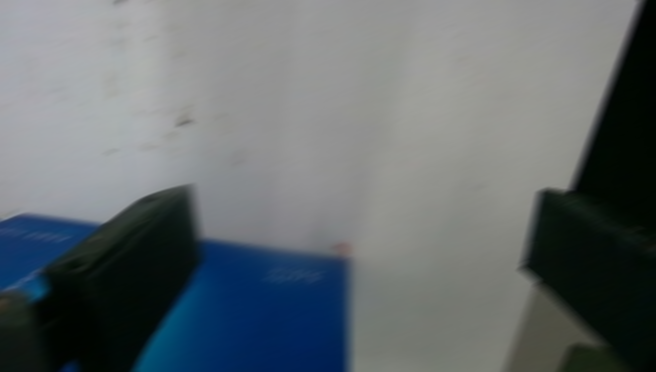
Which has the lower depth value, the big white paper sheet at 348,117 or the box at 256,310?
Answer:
the box
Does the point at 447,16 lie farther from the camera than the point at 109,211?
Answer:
no
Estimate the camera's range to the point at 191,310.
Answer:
177 mm
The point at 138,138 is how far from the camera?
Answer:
219 mm
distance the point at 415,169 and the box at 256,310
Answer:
128 mm
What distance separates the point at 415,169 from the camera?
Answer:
217 mm
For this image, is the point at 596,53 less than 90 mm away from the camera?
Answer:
no
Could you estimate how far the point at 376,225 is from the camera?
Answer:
230 mm
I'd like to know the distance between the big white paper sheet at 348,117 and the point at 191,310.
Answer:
142 mm
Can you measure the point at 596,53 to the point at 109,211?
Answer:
327 mm
